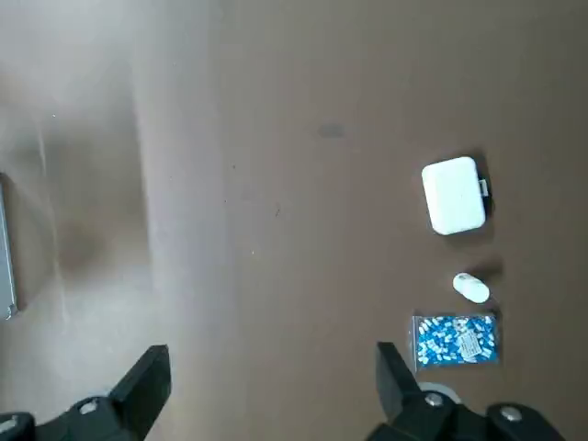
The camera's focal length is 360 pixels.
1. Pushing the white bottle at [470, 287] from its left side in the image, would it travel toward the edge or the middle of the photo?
The edge
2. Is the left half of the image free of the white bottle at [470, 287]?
Yes
